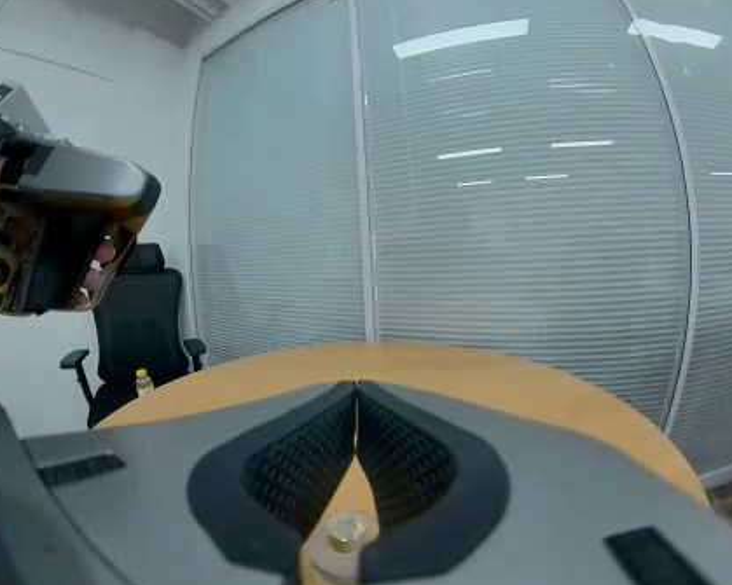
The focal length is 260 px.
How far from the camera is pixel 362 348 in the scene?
2.769 feet

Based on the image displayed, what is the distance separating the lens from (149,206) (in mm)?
115

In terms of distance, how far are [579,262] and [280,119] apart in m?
1.252

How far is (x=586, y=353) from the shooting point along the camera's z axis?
2.274 ft

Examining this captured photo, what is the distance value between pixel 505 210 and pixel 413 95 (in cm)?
50.8

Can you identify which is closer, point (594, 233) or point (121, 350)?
point (594, 233)

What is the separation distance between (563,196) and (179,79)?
7.457 feet

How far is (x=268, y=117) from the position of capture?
0.980 metres

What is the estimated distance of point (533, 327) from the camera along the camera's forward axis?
0.747 m

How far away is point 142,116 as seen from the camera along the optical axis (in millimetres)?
1066

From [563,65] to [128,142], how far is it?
210.5cm

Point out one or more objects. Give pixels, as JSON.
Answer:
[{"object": "container", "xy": [346, 545]}]

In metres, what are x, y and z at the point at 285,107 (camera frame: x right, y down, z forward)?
(-0.351, -0.798, 0.939)

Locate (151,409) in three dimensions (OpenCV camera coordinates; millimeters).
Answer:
(-434, 258, 440)

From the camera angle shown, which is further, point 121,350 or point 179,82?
point 179,82

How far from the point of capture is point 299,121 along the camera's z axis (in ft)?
3.035

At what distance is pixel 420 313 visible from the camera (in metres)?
0.877

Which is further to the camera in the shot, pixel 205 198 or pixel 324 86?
pixel 205 198
